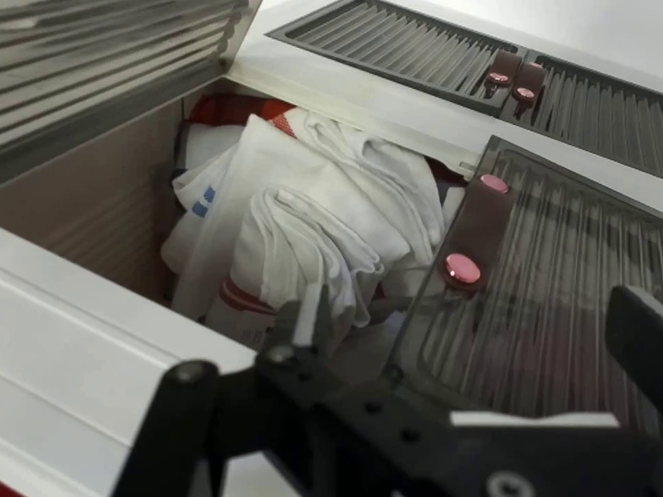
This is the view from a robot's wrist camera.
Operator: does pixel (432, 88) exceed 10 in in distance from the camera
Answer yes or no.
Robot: yes
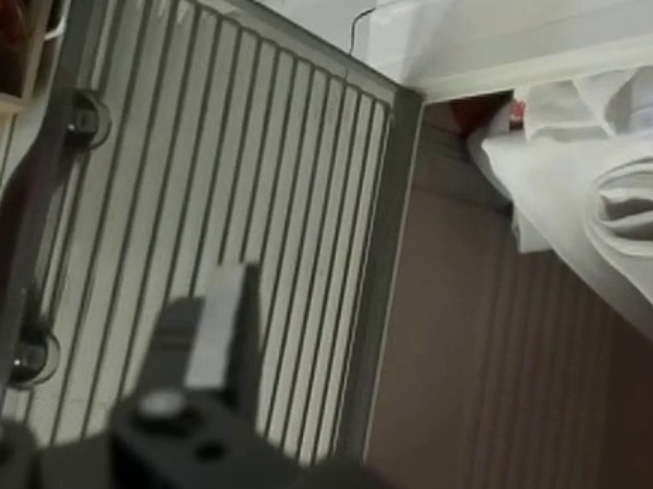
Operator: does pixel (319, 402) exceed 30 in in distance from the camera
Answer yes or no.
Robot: no
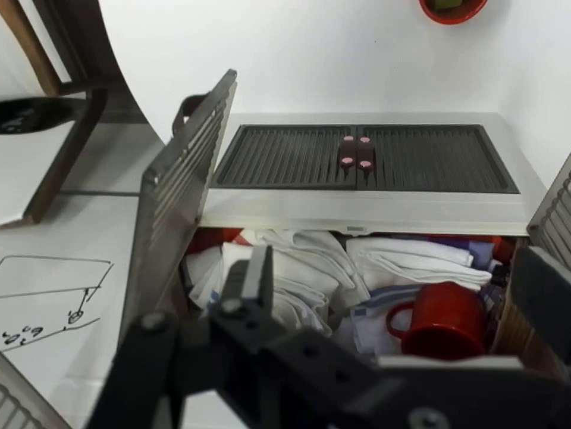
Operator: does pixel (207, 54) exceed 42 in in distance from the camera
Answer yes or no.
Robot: no
